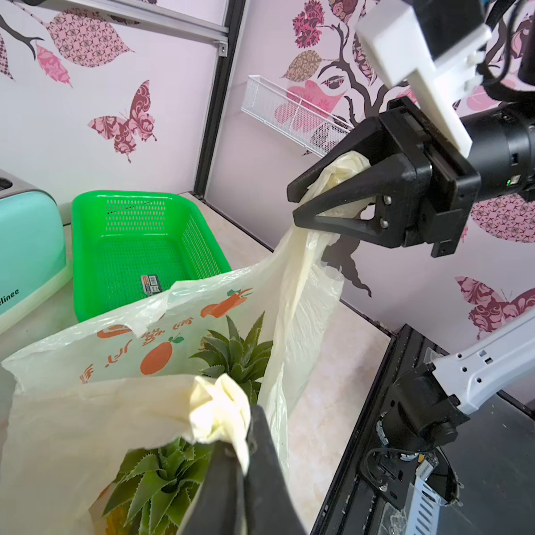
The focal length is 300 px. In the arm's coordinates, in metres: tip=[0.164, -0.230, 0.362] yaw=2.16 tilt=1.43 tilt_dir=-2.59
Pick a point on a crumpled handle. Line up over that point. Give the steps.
Crumpled handle: at (220, 407)
Going straight down, the gripper lands at: (239, 425)
Gap right in the picture ≈ -0.010 m
Gap up in the picture ≈ -0.006 m (measured in the arm's xy plane; from this camera angle, the point appears above the landing spot)
Picture right, in the arm's axes = (cos(yaw), sin(yaw)) = (cos(2.16), sin(2.16)) = (-0.556, 0.831)
Picture up, in the arm's axes = (-sin(yaw), cos(yaw)) = (-0.831, -0.556)
Move = gap right × picture right + gap up × picture up = -0.010 × (-0.556, 0.831) + (-0.006) × (-0.831, -0.556) = (0.011, -0.005) m
New position = tip + move = (0.164, -0.230) + (0.011, -0.005) = (0.175, -0.235) m
Distance to move = √(0.011² + (-0.005)²) = 0.012 m
Lined up already (within 0.02 m)? 0.012 < 0.02, so yes
